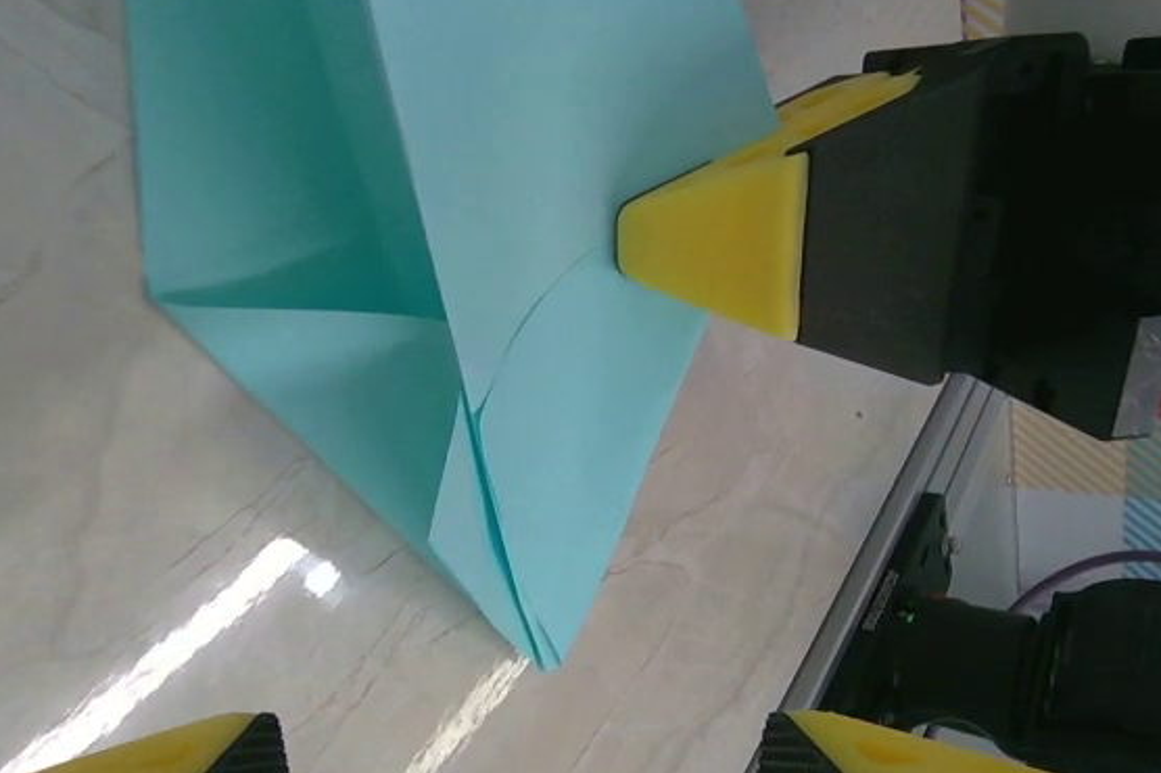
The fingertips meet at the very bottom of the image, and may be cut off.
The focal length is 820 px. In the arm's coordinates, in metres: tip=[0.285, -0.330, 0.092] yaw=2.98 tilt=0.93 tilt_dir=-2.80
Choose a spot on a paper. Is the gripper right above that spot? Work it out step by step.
Paper: pixel (339, 164)
Where the gripper would land: (195, 635)
Error right in the picture ≈ 0.026 m
Error up in the picture ≈ 0.082 m
Picture right, in the arm's axes = (cos(yaw), sin(yaw)) = (cos(2.98), sin(2.98)) = (-0.987, 0.161)
Picture up, in the arm's axes = (-sin(yaw), cos(yaw)) = (-0.161, -0.987)
Move = error right × picture right + error up × picture up = 0.026 × (-0.987, 0.161) + 0.082 × (-0.161, -0.987) = (-0.039, -0.077) m
Target = tip + move = (0.285, -0.330) + (-0.039, -0.077) = (0.246, -0.407) m
Length of the move = √((-0.039)² + (-0.077)²) = 0.086 m
Lined up (within 0.02 m)? 0.086 ≥ 0.02, so no
